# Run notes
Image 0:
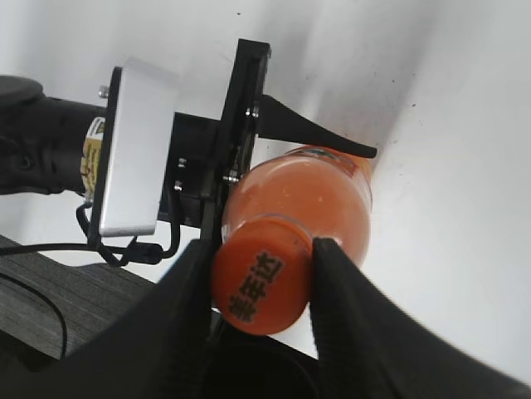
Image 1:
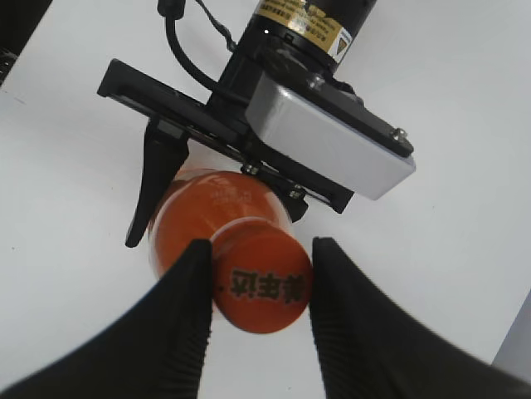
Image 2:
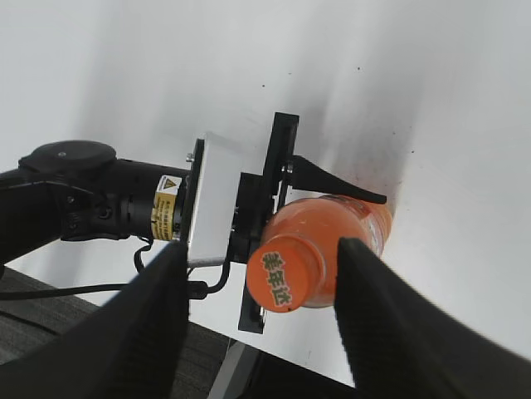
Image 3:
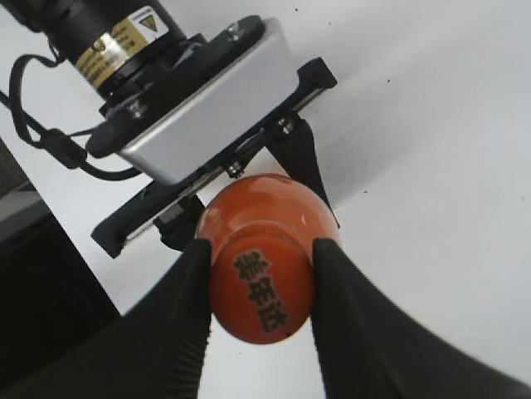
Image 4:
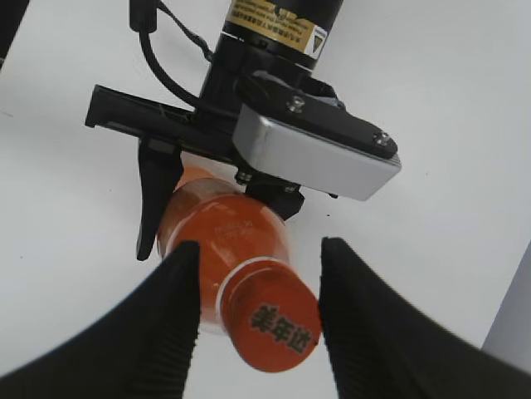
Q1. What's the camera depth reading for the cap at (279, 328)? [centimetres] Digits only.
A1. 12

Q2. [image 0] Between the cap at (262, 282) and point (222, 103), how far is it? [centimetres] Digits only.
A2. 28

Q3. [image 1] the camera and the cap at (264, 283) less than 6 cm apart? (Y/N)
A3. N

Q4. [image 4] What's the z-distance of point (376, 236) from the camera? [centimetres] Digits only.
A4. 41

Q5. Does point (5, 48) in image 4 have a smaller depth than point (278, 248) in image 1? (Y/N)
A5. N

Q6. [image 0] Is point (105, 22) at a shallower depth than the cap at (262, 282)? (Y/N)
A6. N

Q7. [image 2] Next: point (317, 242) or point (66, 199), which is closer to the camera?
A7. point (317, 242)

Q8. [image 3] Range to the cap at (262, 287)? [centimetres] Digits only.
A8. 10

